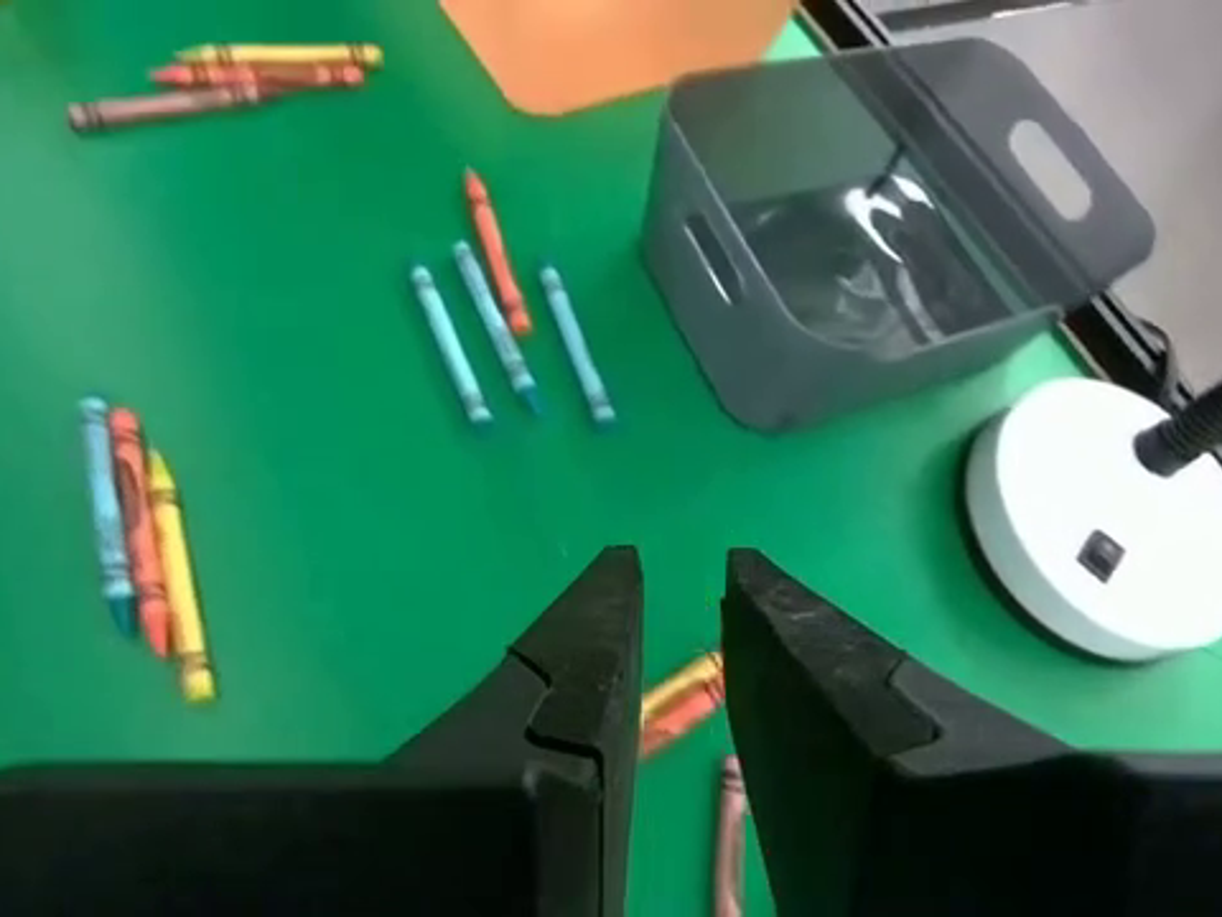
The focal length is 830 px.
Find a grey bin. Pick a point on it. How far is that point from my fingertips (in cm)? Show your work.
Where the fingertips would meet: pixel (700, 591), depth: about 10.9 cm
Grey bin: pixel (869, 255), depth: about 42.4 cm
Ahead = object depth - fingertip depth = 42.4 - 10.9 = 31.5 cm
Right of the fingertips: about 11.7 cm
Down from the fingertips: about -11.8 cm
Distance = sqrt(ahead^2 + right^2 + down^2) = sqrt(31.5^2 + 11.7^2 + (-11.8)^2) = 35.6 cm
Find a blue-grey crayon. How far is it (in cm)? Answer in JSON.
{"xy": [428, 294], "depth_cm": 35.1}
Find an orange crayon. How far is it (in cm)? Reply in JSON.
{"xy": [123, 421], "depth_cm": 29.9}
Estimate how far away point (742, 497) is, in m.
0.348
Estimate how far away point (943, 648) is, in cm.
33.6
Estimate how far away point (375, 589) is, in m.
0.298
